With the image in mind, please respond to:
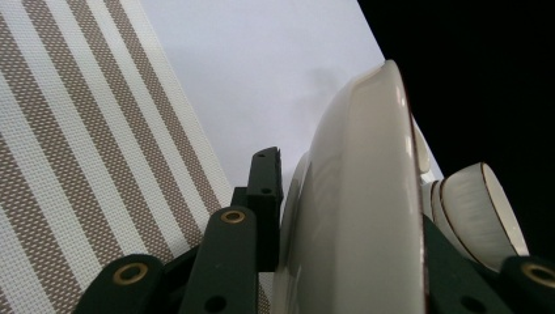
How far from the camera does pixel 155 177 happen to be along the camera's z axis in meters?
0.17

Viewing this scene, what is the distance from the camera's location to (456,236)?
0.922 ft

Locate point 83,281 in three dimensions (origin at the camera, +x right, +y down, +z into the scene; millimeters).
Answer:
(-93, 60, 134)

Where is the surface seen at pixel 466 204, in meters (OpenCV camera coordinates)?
(0.185, 0.047, 0.276)

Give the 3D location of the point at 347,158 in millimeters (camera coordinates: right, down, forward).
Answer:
(17, 0, 69)

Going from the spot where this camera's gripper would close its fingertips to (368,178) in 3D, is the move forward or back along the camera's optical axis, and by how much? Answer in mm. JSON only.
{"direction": "back", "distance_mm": 49}

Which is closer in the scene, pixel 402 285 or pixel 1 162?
pixel 402 285

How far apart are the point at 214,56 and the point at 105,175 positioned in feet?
0.44

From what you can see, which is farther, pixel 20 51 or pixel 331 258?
pixel 20 51

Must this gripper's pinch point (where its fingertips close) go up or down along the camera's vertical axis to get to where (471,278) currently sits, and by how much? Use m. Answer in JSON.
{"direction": "down", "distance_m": 0.018}

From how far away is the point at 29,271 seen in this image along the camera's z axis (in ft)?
0.41

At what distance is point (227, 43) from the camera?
10.15 inches

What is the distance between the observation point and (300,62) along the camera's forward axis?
1.094 ft

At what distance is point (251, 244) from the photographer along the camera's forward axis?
0.07 meters

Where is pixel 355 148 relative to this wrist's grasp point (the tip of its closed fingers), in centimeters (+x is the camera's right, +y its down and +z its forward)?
(0.9, -1.0, -4.4)

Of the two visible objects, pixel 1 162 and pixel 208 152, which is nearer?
pixel 1 162

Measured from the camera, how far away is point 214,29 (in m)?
0.25

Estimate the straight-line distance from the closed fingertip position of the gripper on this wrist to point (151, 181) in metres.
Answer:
0.10

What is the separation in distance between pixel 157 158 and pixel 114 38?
85 mm

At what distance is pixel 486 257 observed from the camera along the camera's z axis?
267 mm

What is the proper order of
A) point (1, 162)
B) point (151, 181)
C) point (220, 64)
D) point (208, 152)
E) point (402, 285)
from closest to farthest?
point (402, 285) < point (1, 162) < point (151, 181) < point (208, 152) < point (220, 64)

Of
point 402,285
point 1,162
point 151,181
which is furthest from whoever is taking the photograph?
point 151,181

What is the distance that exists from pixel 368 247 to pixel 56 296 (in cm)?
14.3

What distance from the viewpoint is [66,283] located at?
0.13m

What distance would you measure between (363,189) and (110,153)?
0.15 meters

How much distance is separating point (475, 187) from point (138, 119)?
0.30m

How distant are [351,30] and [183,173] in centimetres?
41.3
